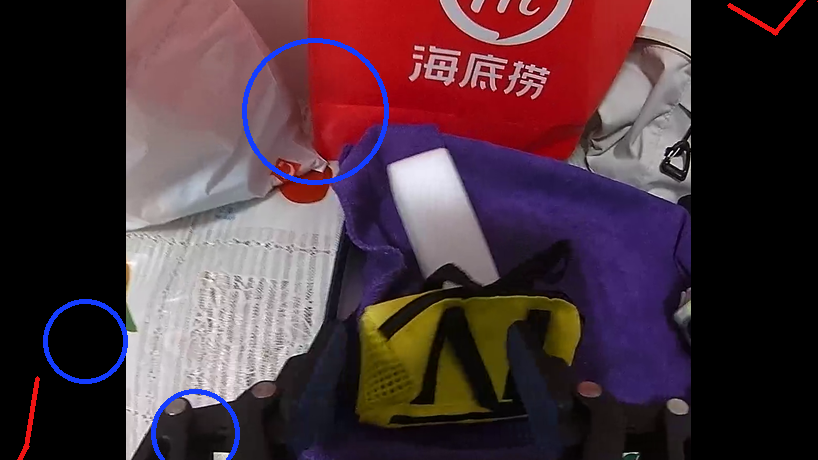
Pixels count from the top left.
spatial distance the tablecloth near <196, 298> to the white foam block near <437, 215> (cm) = 15.4
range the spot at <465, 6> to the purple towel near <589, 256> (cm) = 20.3
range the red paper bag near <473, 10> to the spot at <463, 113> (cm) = 7.8
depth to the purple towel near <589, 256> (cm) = 22.8
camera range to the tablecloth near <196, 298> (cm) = 16.5
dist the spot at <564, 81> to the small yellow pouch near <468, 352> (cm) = 19.5
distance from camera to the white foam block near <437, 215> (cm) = 15.4
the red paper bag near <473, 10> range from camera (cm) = 15.5
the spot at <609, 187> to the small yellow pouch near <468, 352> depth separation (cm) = 10.9
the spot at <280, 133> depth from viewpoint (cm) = 21.4
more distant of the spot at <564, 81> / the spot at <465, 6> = spot at <564, 81>
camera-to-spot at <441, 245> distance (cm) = 15.0
